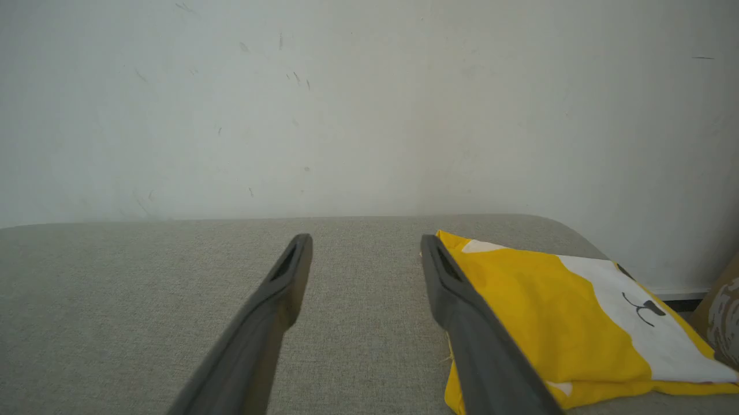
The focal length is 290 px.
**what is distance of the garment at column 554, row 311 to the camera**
approximately 23.4 cm

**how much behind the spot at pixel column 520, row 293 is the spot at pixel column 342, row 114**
approximately 26.5 cm

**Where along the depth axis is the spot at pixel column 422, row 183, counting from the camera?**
approximately 56.0 cm

